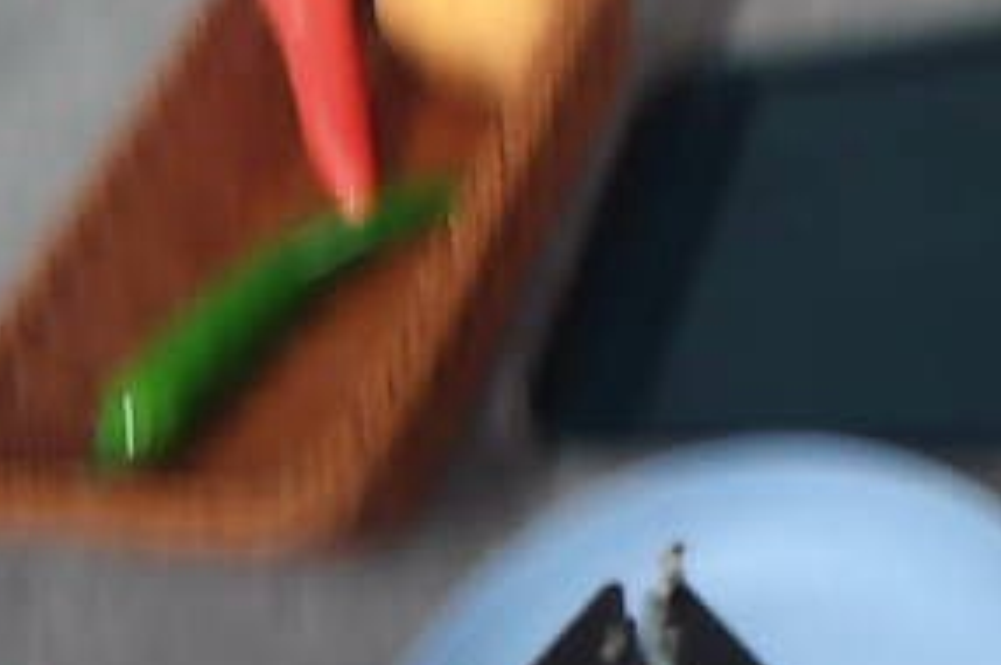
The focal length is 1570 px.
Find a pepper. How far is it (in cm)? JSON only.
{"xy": [239, 316], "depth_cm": 51.7}
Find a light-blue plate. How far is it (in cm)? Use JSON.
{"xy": [939, 638], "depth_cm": 37.5}
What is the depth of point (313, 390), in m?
0.521
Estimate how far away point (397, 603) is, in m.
0.463
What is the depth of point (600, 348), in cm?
48.3
